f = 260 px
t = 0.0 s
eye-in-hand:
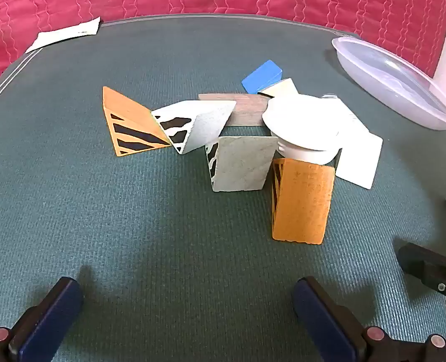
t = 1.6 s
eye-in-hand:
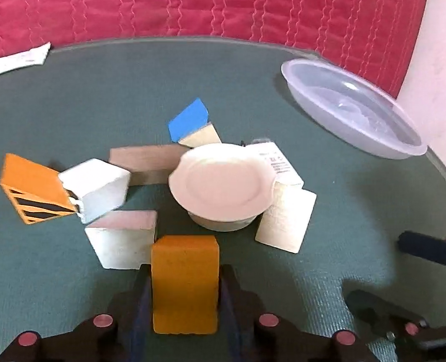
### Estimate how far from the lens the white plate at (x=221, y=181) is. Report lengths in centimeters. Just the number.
14.8

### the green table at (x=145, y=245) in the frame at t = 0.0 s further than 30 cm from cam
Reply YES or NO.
NO

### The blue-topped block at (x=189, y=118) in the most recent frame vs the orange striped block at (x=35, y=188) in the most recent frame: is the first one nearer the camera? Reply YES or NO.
NO

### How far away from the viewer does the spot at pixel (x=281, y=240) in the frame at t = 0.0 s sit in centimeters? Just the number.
12.7

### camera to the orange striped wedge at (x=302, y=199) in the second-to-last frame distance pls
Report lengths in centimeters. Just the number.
12.7

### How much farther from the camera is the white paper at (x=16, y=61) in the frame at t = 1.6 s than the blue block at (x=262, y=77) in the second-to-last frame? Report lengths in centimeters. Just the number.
10.5

